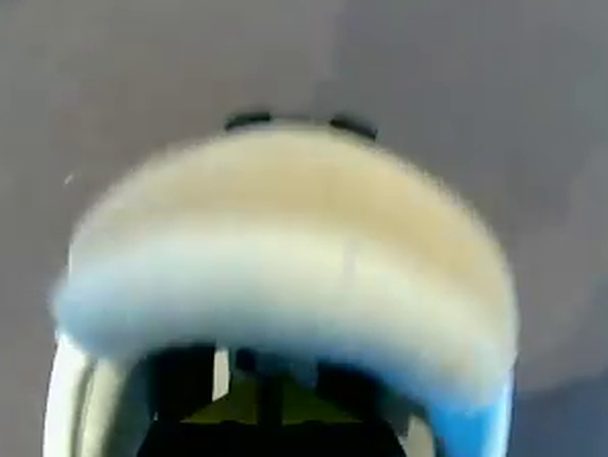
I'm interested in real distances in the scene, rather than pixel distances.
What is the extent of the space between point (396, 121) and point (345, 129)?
0.76 inches

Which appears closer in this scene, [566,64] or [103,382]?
[103,382]

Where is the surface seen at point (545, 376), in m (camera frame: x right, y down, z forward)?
(0.097, 0.059, 0.145)

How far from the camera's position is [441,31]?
0.152 meters

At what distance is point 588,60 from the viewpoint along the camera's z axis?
0.155 meters

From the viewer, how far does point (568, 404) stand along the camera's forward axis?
0.145 metres

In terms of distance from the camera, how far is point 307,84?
14.8 centimetres

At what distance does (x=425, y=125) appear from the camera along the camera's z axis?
0.149 m

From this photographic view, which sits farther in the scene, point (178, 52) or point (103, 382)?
point (178, 52)

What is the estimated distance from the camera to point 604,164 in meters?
0.152

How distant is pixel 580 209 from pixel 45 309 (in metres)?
0.214

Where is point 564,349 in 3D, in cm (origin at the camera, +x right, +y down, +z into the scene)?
(10.6, 4.9, 14.6)

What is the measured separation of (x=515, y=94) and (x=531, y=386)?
0.378 ft

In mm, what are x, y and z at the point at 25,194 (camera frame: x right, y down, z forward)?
(-107, -13, 141)

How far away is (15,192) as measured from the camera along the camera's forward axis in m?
0.141

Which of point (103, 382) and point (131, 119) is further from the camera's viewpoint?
point (131, 119)

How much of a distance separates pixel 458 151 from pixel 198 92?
3.80 inches

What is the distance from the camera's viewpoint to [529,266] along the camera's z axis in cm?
14.8

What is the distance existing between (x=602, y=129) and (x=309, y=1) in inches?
5.43

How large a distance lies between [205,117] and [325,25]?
2.27 inches

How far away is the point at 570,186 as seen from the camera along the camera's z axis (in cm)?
15.1
